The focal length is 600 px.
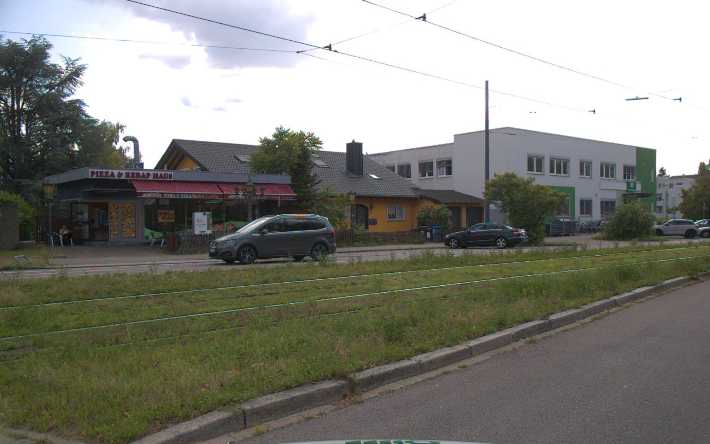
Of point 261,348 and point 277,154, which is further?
point 277,154

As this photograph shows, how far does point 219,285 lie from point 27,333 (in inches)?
221

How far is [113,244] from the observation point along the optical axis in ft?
106

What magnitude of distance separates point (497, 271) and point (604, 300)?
6807 millimetres

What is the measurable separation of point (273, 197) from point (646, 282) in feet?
85.3

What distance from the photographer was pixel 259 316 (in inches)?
353

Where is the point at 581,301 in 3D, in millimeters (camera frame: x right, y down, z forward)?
(3397, 1215, 9191)

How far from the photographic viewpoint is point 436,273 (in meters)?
16.0

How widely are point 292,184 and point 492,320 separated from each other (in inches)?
1230

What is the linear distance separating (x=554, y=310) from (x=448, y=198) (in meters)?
40.1

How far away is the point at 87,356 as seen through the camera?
6.15 meters

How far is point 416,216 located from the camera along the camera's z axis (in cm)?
4994

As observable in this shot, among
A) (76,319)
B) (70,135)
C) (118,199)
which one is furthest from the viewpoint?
(70,135)

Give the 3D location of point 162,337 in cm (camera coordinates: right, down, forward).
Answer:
(-233, 133, 699)

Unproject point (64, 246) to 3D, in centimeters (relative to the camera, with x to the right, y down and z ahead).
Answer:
(-1608, 145, 3238)

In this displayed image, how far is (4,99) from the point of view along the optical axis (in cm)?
5471

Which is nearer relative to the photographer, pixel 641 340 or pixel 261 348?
pixel 261 348

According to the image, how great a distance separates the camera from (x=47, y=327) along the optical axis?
831 cm

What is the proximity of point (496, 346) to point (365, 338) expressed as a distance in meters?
1.51

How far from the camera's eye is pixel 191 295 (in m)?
12.1

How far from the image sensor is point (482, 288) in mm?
12585

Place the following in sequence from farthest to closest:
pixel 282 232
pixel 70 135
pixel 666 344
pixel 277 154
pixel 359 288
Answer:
pixel 70 135
pixel 277 154
pixel 282 232
pixel 359 288
pixel 666 344
